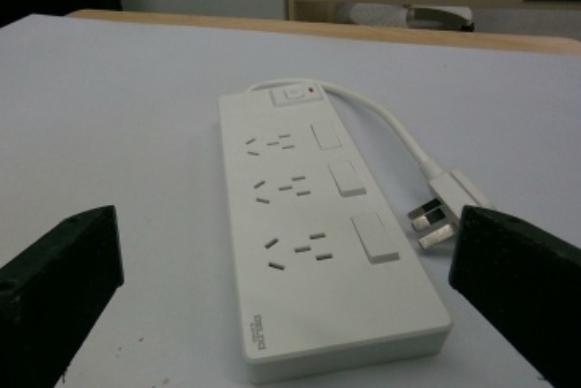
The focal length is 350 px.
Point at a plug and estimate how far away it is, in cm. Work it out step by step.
Position in the image: (455, 193)
Edge pixels: (413, 226), (474, 186)
Size in pixels = √((474 - 413)² + (226 - 186)²) = 73 px
Physical size ≈ 3.7 cm
Depth = focal length · physical size / size in pixels = 350 · 3.7 / 73 = 17.7 cm
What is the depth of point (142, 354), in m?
0.167
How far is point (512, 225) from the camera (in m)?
0.077
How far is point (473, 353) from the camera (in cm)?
15.2
